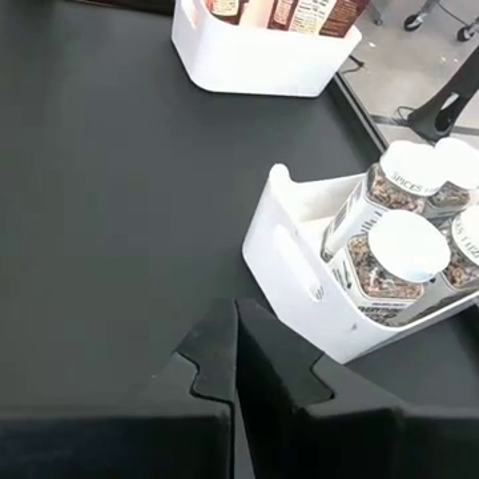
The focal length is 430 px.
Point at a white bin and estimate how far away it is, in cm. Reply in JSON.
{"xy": [240, 59], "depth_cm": 46.0}
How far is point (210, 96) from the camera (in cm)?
48.4
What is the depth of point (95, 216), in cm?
33.9
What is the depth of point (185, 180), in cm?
39.2
